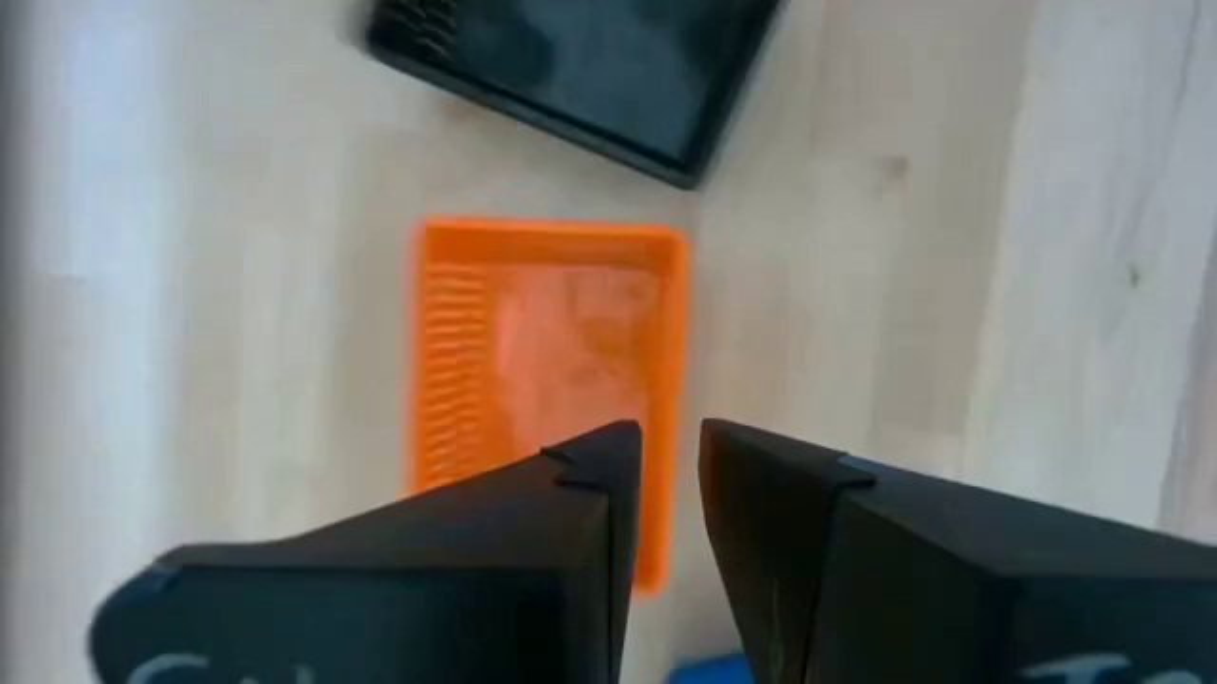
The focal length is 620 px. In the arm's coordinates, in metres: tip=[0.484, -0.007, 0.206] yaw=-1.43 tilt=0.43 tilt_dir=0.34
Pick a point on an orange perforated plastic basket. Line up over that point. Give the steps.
Orange perforated plastic basket: pixel (542, 361)
Where the gripper would land: (672, 415)
Error right in the picture: about -0.066 m
Error up in the picture: about 0.028 m
Picture right, in the arm's axes = (cos(yaw), sin(yaw)) = (cos(-1.43), sin(-1.43)) = (0.140, -0.990)
Picture up, in the arm's axes = (-sin(yaw), cos(yaw)) = (0.990, 0.140)
Move = error right * picture right + error up * picture up = -0.066 * (0.140, -0.990) + 0.028 * (0.990, 0.140) = (0.018, 0.069) m
New position = tip + move = (0.484, -0.007) + (0.018, 0.069) = (0.502, 0.062) m
Distance to move = sqrt(0.018^2 + 0.069^2) = 0.071 m
Lined up before the move (within 0.02 m)? 0.071 >= 0.02, so no
